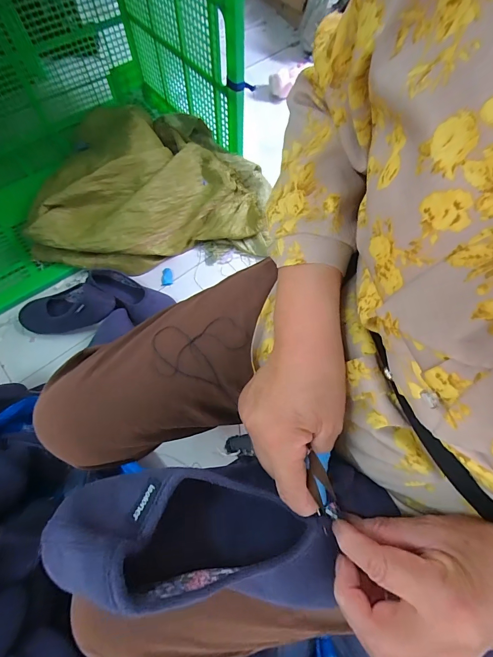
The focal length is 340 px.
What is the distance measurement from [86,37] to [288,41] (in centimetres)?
77.4

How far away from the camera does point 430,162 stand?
0.165m

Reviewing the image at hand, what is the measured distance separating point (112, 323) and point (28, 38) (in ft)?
2.786

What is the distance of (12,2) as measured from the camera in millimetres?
885

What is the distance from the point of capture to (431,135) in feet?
0.529

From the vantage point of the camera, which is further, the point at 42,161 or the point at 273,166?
the point at 273,166

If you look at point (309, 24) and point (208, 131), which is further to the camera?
point (309, 24)

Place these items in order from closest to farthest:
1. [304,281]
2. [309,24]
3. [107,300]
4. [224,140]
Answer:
1. [304,281]
2. [107,300]
3. [224,140]
4. [309,24]

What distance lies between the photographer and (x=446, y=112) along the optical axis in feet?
0.516

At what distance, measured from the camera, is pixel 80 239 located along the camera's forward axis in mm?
883

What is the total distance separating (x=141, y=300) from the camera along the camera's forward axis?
0.846 meters

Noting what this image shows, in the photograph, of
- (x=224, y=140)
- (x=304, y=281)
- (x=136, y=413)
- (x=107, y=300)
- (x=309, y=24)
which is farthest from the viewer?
(x=309, y=24)

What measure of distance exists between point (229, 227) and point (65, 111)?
0.708m

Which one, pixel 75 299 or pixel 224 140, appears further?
pixel 224 140

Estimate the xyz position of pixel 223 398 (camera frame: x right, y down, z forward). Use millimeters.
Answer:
(-23, 71, 351)

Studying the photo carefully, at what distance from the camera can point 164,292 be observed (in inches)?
36.30

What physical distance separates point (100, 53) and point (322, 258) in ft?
4.223

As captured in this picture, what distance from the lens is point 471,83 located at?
0.501 ft

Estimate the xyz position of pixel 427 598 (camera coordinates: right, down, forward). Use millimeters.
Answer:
(103, 154, 195)

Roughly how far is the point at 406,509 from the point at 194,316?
0.821 ft

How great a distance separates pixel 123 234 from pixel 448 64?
836 mm

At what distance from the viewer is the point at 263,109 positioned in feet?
4.124

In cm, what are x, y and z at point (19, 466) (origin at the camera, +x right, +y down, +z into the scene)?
(-41.5, 25.3, 62.7)
